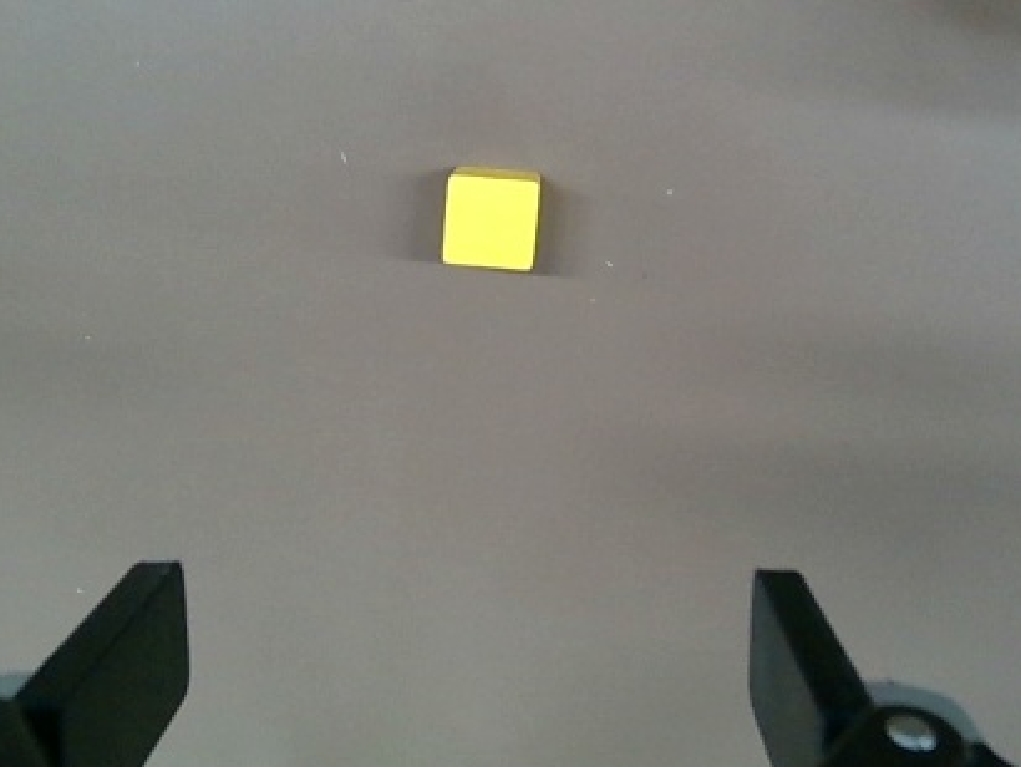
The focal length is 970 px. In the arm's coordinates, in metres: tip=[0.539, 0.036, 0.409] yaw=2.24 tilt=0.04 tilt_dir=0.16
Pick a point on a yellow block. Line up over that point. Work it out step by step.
Yellow block: at (489, 220)
Where the gripper would land: (528, 250)
Gap right in the image ≈ -0.022 m
Gap up in the image ≈ 0.016 m
Image right, in the arm's axes = (cos(yaw), sin(yaw)) = (cos(2.24), sin(2.24)) = (-0.620, 0.784)
Image up, in the arm's axes = (-sin(yaw), cos(yaw)) = (-0.784, -0.620)
Move = gap right * image right + gap up * image up = -0.022 * (-0.620, 0.784) + 0.016 * (-0.784, -0.620) = (0.001, -0.027) m
Goal = tip + move = (0.539, 0.036) + (0.001, -0.027) = (0.540, 0.009) m
Distance to move = sqrt(0.001^2 + (-0.027)^2) = 0.027 m
Already lined up (within 0.02 m)? 0.027 >= 0.02, so no
